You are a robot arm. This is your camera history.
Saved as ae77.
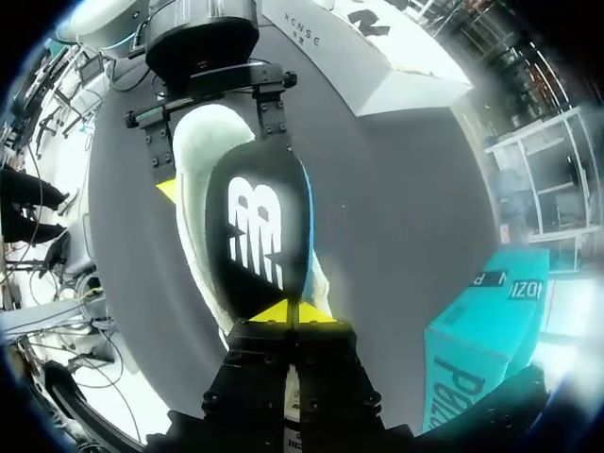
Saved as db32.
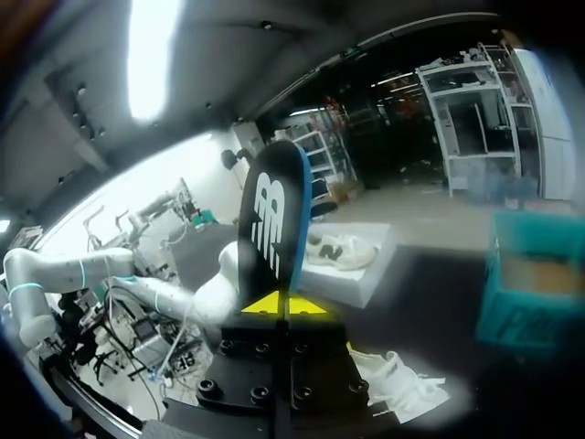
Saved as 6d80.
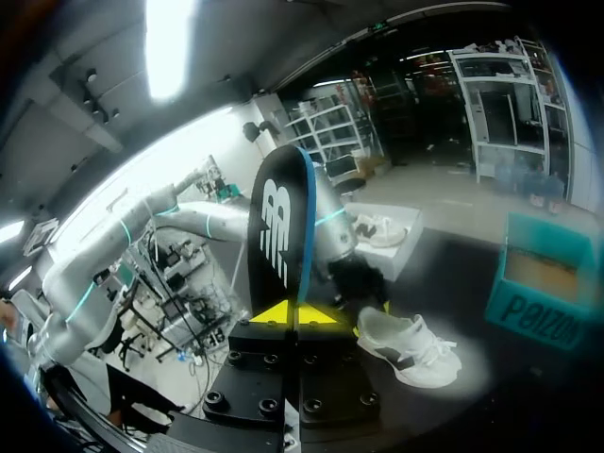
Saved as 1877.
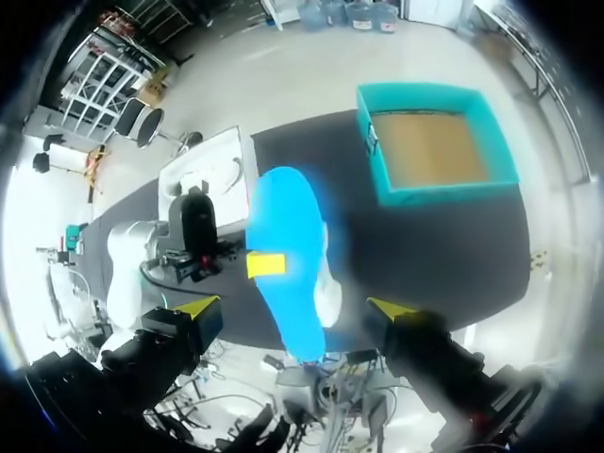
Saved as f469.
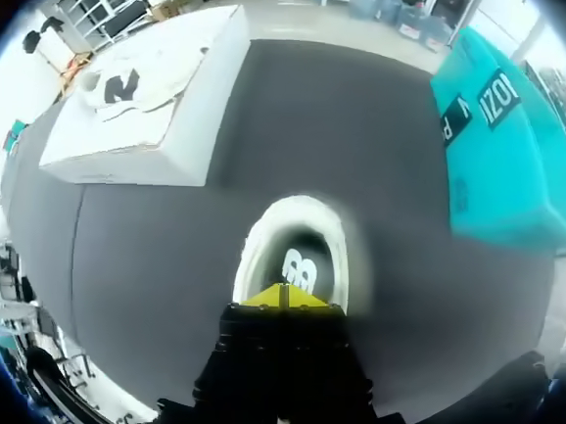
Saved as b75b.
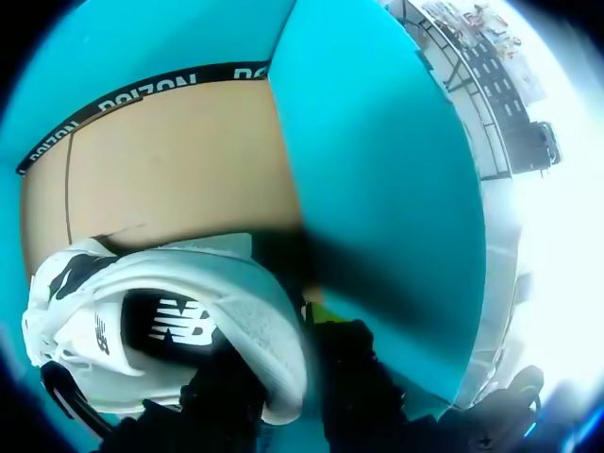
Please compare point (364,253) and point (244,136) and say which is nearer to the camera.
Point (364,253)
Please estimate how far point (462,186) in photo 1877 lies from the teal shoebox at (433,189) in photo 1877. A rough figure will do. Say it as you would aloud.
Seventy-six millimetres
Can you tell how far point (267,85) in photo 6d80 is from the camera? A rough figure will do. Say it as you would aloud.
Four thousand two hundred ninety-eight millimetres
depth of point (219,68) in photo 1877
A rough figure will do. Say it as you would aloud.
One thousand seven hundred fifty-two millimetres
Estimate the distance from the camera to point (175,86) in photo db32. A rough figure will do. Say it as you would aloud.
Two thousand five hundred seven millimetres
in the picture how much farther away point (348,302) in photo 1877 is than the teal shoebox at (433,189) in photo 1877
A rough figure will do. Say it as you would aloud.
One hundred seventy-nine millimetres
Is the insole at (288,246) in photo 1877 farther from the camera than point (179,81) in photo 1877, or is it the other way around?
Point (179,81) in photo 1877
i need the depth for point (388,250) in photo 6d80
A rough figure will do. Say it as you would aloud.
Six hundred eighty-four millimetres
